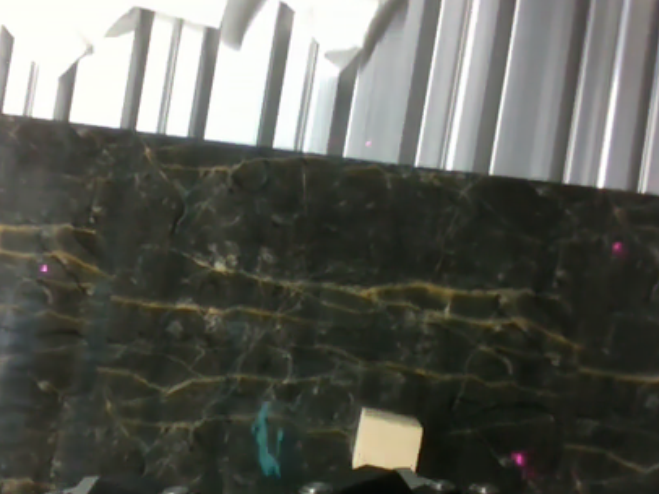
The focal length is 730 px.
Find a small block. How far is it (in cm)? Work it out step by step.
Position in the image: (390, 433)
Opposite edges: (355, 436), (419, 448)
Span in pixels = √((419 − 355)² + (448 − 436)²) = 65 px
Real span ≈ 3.2 cm
Distance from the camera = focal length × real span ÷ span in pixels = 730 × 3.2 ÷ 65 = 35.9 cm
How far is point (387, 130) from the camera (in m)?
0.40
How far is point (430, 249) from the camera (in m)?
0.40
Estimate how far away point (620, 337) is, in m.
0.39
